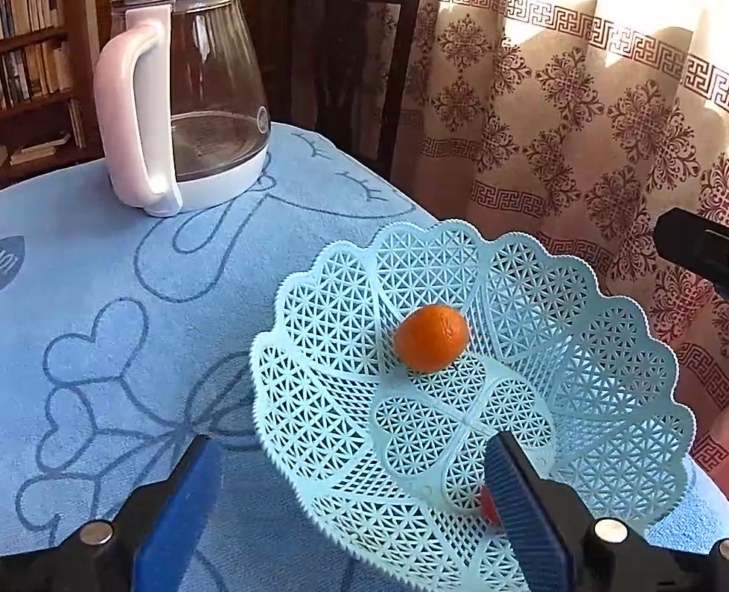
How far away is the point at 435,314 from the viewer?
24.3cm

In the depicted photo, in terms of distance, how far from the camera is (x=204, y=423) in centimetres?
21.8

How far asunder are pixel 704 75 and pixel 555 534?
622 millimetres

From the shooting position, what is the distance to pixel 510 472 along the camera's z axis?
0.095 metres

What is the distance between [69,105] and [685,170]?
1.893 metres

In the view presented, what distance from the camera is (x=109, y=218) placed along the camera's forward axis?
34.7cm

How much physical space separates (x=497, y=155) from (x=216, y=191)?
2.167 ft

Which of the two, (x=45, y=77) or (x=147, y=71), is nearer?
(x=147, y=71)

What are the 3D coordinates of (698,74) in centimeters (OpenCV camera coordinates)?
(43.0, -29.2, 42.2)

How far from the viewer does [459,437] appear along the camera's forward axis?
22.4 centimetres

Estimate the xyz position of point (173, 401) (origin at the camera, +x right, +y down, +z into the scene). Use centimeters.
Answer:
(-10.2, 5.6, 22.5)

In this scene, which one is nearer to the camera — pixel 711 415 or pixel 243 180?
pixel 243 180

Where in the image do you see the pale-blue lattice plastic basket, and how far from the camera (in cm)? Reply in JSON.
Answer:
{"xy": [619, 351], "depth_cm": 23.4}

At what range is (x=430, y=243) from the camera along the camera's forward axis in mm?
276

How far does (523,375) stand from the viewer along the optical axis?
262mm

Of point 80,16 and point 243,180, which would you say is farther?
point 80,16

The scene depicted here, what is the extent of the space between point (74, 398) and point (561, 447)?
0.272m

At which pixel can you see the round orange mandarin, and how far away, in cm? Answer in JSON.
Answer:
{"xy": [430, 337], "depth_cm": 23.7}

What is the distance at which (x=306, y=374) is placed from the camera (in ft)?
0.723
